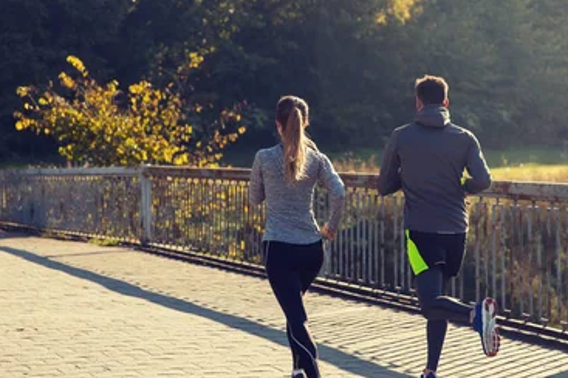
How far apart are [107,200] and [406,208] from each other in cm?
1251

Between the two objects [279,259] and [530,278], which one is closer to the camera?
[279,259]

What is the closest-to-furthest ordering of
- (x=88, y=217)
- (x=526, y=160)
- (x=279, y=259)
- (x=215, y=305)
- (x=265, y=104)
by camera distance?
(x=279, y=259) < (x=215, y=305) < (x=88, y=217) < (x=526, y=160) < (x=265, y=104)

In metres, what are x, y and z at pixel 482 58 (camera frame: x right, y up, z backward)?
(9.20, 6.07, -64.31)

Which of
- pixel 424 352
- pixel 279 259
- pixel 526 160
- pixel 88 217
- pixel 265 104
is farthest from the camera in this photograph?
pixel 265 104

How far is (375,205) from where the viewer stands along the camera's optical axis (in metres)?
13.0

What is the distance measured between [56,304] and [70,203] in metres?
9.05

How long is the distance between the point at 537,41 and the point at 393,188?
60.6 metres

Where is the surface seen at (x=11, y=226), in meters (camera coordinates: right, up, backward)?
(-4.84, -0.67, -24.53)

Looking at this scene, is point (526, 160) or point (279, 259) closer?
point (279, 259)

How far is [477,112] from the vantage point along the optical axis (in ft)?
209

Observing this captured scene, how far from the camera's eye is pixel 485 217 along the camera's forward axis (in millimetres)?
11250

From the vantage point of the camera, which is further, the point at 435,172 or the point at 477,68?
the point at 477,68

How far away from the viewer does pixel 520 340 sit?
411 inches

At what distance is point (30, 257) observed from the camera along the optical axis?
18013 millimetres

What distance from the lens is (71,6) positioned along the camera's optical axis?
185ft

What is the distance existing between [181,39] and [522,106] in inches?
678

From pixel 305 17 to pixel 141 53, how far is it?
26.1 ft

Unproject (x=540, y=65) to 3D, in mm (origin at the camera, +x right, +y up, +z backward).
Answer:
(12321, 5899, -66442)

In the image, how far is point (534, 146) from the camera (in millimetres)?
67628

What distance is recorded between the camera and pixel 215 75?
59.9m

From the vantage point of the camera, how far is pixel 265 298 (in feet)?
43.2

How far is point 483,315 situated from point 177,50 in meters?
52.3
